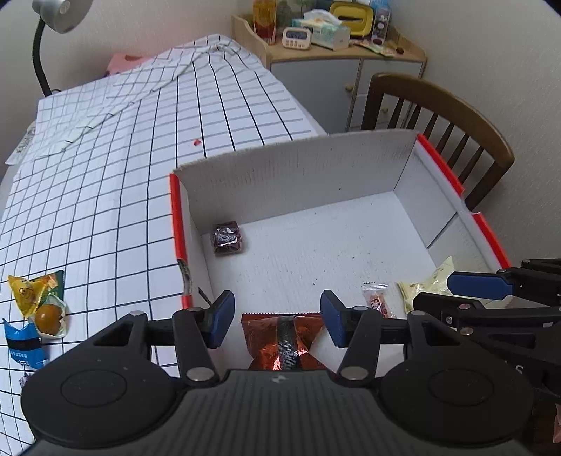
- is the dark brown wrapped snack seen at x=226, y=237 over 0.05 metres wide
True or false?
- false
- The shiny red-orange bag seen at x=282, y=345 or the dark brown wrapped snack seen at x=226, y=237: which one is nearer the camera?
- the shiny red-orange bag
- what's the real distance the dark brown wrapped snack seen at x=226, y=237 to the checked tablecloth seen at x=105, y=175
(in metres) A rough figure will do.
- around 0.28 metres
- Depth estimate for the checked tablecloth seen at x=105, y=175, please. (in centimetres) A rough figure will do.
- around 37 centimetres
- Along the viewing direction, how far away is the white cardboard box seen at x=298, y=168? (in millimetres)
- around 267 millimetres
